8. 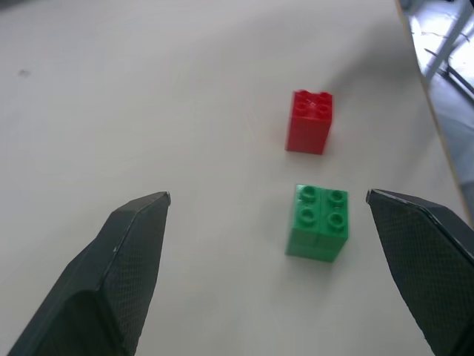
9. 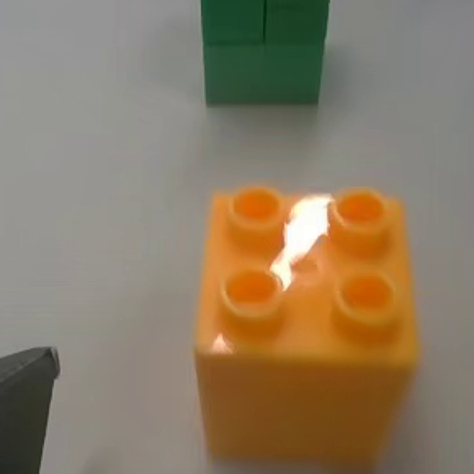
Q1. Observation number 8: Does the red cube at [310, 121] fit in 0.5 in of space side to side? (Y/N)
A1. N.

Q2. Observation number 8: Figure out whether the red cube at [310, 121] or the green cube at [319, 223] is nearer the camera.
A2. That would be the green cube.

